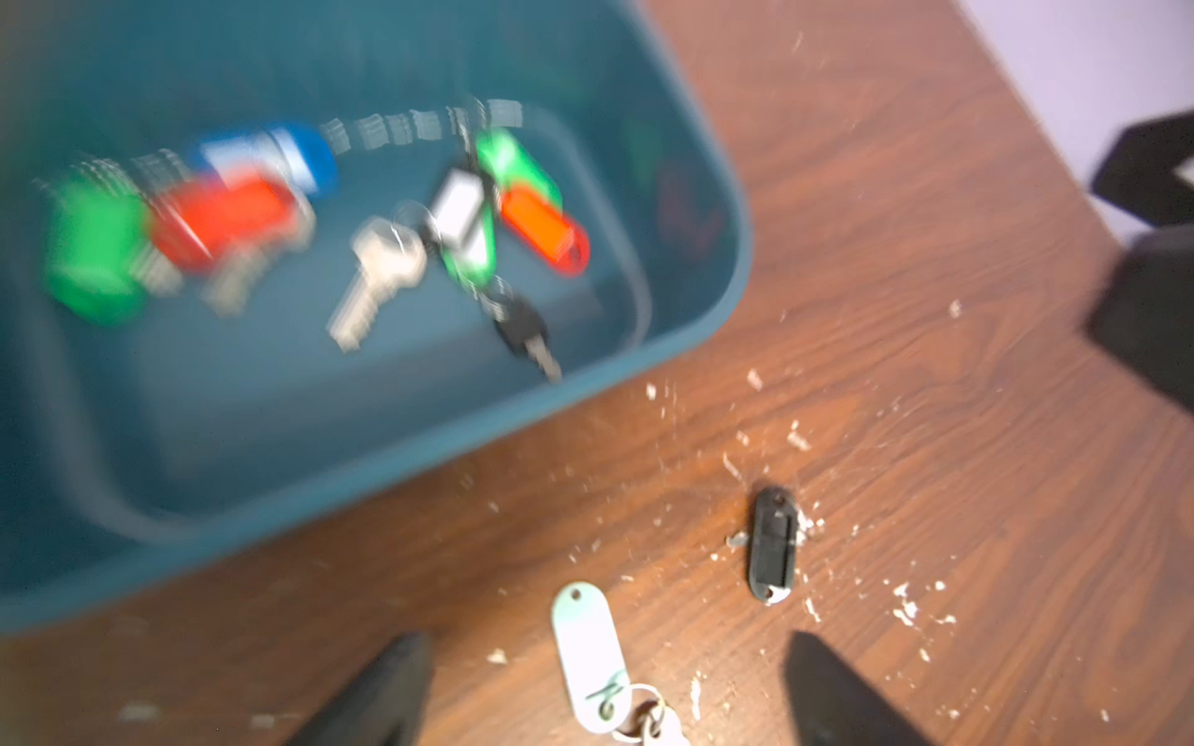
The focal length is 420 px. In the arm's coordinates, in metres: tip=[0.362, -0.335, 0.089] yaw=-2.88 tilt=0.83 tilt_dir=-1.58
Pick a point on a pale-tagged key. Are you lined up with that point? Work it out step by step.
Pale-tagged key: at (591, 651)
Where the gripper would land if it went straight down: (545, 603)
Offset right in the picture ≈ 0.017 m
Offset up in the picture ≈ -0.016 m
Picture right, in the arm's axes = (cos(yaw), sin(yaw)) = (cos(-2.88), sin(-2.88)) = (-0.966, -0.259)
Picture up, in the arm's axes = (-sin(yaw), cos(yaw)) = (0.259, -0.966)
Move = offset right × picture right + offset up × picture up = 0.017 × (-0.966, -0.259) + (-0.016) × (0.259, -0.966) = (-0.021, 0.011) m
New position = tip + move = (0.362, -0.335) + (-0.021, 0.011) = (0.341, -0.324) m
Length of the move = √((-0.021)² + 0.011²) = 0.024 m
Lined up (within 0.02 m)? 0.024 ≥ 0.02, so no
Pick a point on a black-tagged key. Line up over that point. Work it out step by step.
Black-tagged key: at (772, 544)
Where the gripper would land if it went straight down: (545, 603)
Offset right in the picture ≈ 0.103 m
Offset up in the picture ≈ 0.021 m
Picture right, in the arm's axes = (cos(yaw), sin(yaw)) = (cos(-2.88), sin(-2.88)) = (-0.966, -0.259)
Picture up, in the arm's axes = (-sin(yaw), cos(yaw)) = (0.259, -0.966)
Move = offset right × picture right + offset up × picture up = 0.103 × (-0.966, -0.259) + 0.021 × (0.259, -0.966) = (-0.094, -0.047) m
New position = tip + move = (0.362, -0.335) + (-0.094, -0.047) = (0.268, -0.382) m
Length of the move = √((-0.094)² + (-0.047)²) = 0.105 m
Lined up already (within 0.02 m)? 0.105 ≥ 0.02, so no
